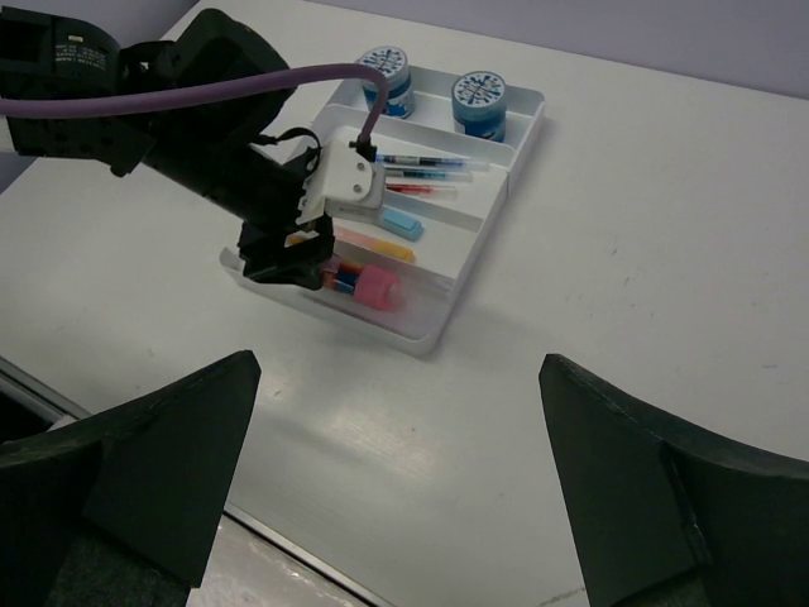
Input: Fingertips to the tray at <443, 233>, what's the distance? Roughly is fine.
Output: roughly 433 mm
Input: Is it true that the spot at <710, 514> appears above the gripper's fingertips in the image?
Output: no
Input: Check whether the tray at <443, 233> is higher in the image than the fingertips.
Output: yes
